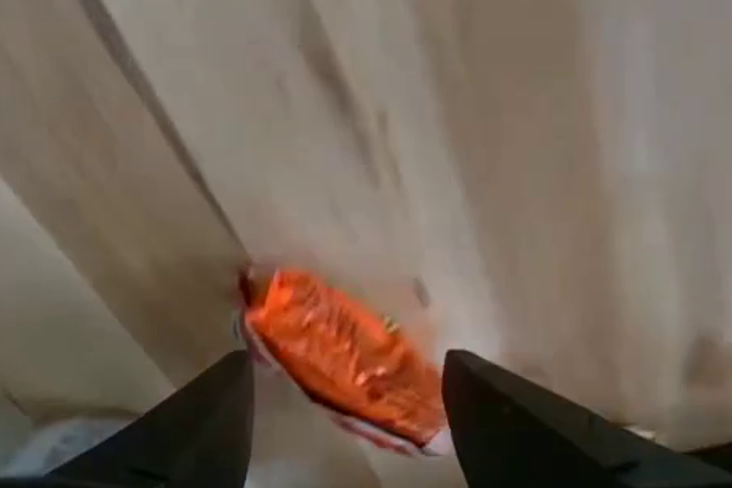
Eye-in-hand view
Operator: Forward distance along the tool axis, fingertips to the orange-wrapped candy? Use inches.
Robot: 1.2
